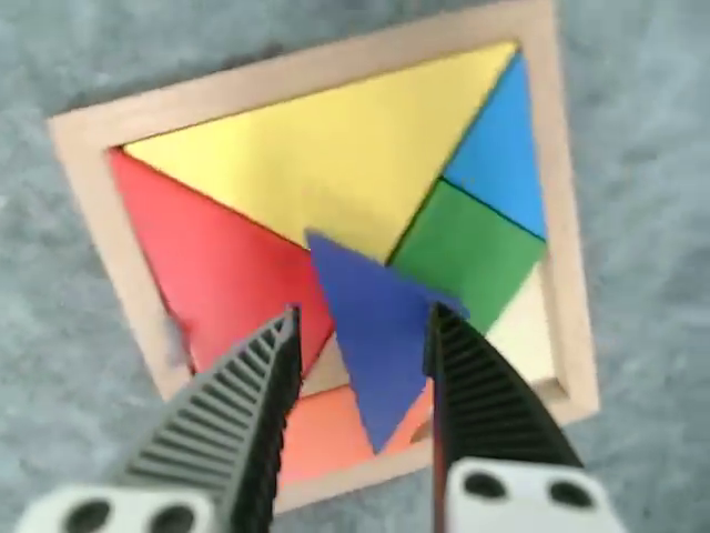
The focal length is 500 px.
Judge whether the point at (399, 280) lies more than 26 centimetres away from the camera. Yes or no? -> No
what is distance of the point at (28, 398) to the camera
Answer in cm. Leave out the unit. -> 14.4
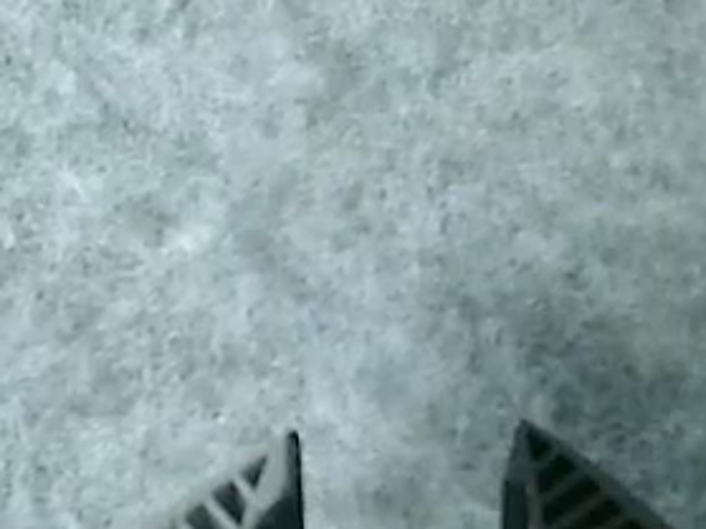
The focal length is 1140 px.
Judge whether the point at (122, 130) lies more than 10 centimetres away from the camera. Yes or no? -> Yes
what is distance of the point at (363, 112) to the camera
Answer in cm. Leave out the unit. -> 16.3
